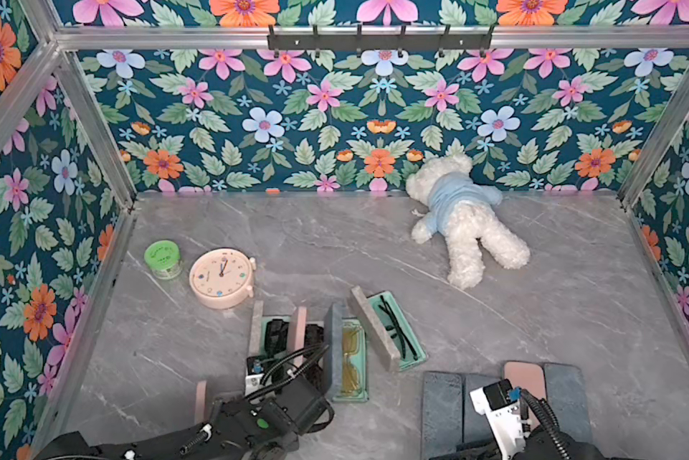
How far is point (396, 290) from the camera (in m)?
1.058
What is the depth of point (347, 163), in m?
1.203
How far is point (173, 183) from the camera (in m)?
1.241
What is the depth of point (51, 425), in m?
0.938
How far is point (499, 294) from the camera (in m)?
1.053
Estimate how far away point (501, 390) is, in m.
0.649
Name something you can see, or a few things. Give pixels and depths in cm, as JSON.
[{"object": "green lidded round container", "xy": [163, 257], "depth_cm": 105.1}, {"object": "white teddy bear blue shirt", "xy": [454, 202], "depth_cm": 108.4}, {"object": "cream round alarm clock", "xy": [221, 278], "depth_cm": 104.7}]
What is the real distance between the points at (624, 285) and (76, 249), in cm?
111.8
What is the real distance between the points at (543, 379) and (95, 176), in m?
0.995
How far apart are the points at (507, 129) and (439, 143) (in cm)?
14.5
